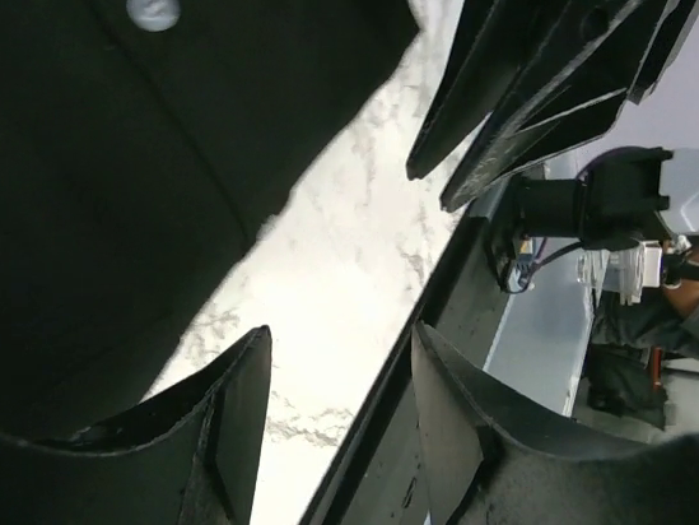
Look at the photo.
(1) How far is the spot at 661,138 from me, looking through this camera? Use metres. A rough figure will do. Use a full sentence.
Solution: The spot at 661,138 lies at roughly 0.71 m from the camera.
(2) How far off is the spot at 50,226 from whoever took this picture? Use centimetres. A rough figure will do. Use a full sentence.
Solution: Seen from the camera, the spot at 50,226 lies at a depth of 15 cm.
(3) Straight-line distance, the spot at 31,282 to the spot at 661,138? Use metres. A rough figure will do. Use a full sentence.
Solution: The actual distance between the spot at 31,282 and the spot at 661,138 is close to 0.80 m.
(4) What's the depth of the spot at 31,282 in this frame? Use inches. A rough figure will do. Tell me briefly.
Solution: The spot at 31,282 sits 6 in from the camera.
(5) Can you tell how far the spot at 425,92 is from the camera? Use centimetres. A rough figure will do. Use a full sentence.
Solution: The spot at 425,92 lies at roughly 37 cm from the camera.
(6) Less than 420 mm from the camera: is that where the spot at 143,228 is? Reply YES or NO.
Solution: YES
